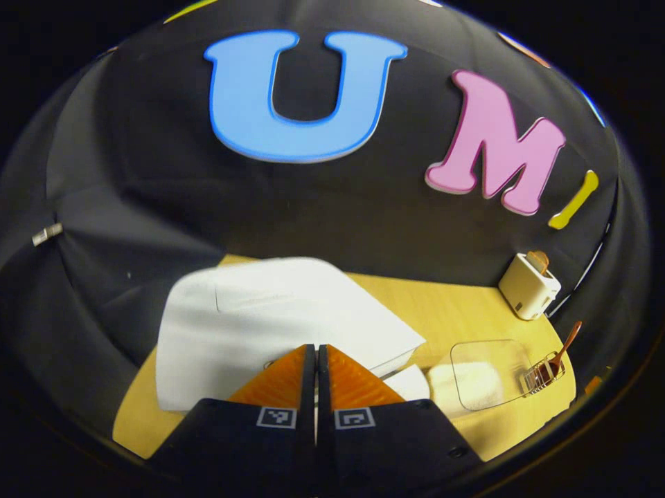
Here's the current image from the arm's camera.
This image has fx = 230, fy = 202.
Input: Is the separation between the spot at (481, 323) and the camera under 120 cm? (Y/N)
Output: Y
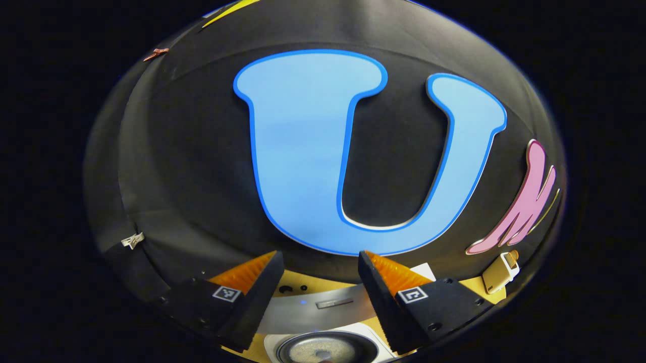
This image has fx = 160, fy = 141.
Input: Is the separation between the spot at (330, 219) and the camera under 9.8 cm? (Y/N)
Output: N
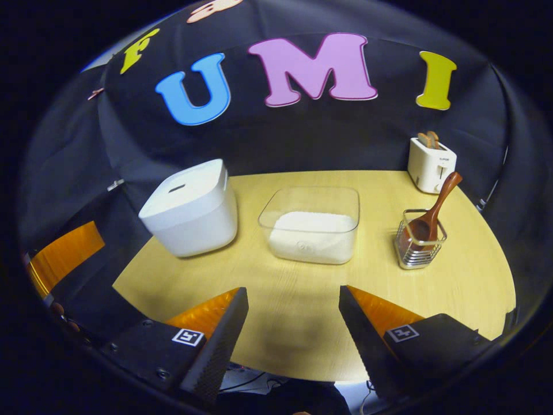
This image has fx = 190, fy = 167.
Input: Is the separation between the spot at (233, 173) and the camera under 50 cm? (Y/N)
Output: N
